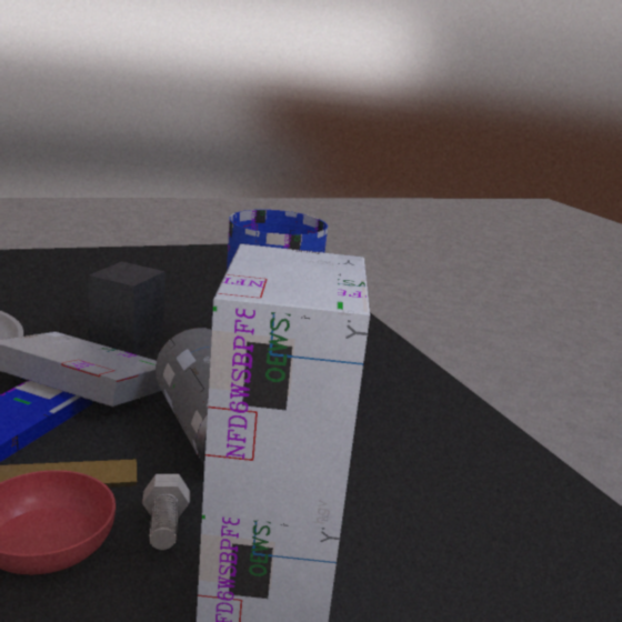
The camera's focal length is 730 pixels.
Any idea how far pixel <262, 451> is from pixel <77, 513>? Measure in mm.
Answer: 190mm
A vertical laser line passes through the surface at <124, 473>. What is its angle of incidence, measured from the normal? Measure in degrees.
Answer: 0°
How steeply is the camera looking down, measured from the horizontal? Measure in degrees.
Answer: 21°
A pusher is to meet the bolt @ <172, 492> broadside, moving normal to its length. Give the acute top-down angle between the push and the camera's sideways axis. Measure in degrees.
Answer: 10°
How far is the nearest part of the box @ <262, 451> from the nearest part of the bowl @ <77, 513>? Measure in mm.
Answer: 62mm
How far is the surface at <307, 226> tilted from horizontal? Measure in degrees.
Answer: 90°
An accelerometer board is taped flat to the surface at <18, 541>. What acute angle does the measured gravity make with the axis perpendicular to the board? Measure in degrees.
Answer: 0°
